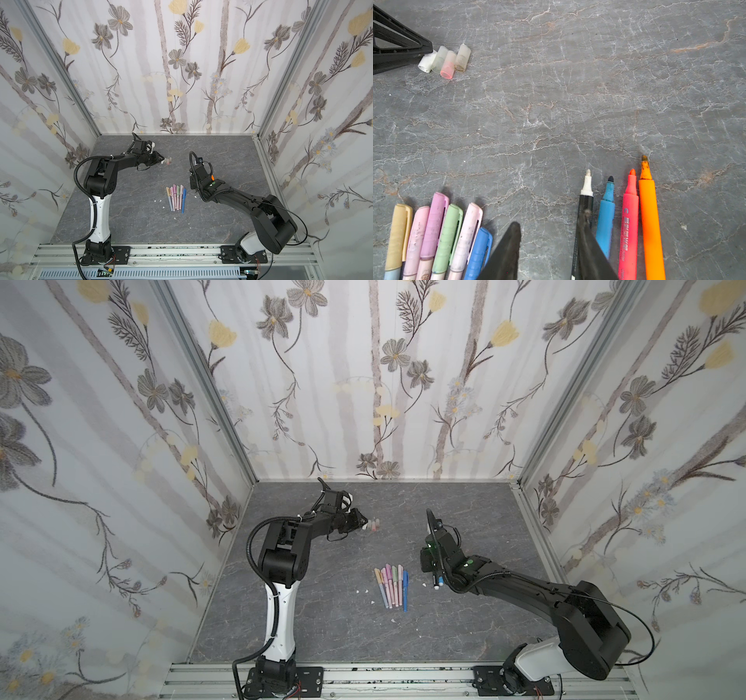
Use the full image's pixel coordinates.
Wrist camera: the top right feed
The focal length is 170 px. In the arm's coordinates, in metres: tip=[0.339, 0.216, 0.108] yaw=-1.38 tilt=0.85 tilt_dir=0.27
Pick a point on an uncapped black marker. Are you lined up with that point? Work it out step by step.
Uncapped black marker: pixel (586, 195)
Where the gripper would land, going straight down: (552, 220)
Error right in the picture ≈ 0.036 m
Error up in the picture ≈ 0.022 m
Picture right, in the arm's axes = (cos(yaw), sin(yaw)) = (cos(-1.38), sin(-1.38)) = (0.190, -0.982)
Picture up, in the arm's axes = (-sin(yaw), cos(yaw)) = (0.982, 0.190)
Move = error right × picture right + error up × picture up = 0.036 × (0.190, -0.982) + 0.022 × (0.982, 0.190) = (0.028, -0.031) m
New position = tip + move = (0.339, 0.216) + (0.028, -0.031) = (0.367, 0.185) m
Distance to move = √(0.028² + (-0.031)²) = 0.042 m
Lined up (within 0.02 m)? 0.042 ≥ 0.02, so no
